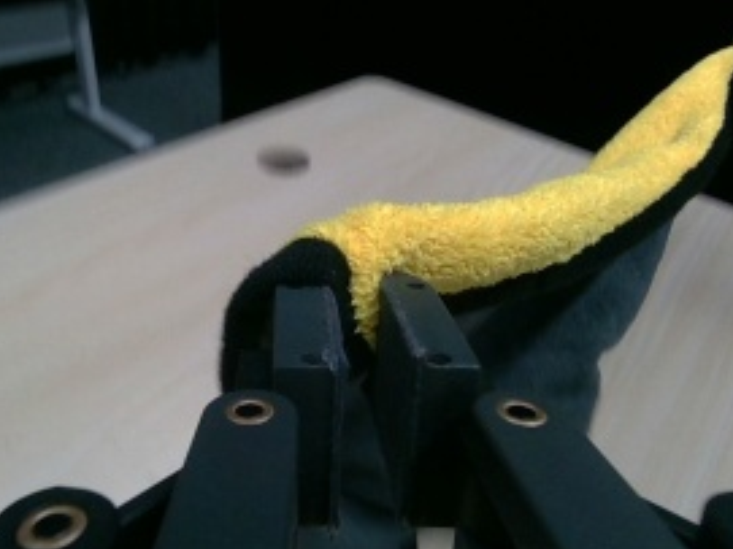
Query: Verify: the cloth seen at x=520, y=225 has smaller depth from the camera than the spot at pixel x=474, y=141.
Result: yep
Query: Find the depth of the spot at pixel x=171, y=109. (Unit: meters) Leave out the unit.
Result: 2.151
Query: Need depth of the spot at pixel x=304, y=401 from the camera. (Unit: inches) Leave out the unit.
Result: 3.1
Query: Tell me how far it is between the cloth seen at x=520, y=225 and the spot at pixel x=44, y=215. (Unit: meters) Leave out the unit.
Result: 0.390
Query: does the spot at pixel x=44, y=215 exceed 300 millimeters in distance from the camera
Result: yep
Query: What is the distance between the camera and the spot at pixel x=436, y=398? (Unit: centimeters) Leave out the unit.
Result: 7.8
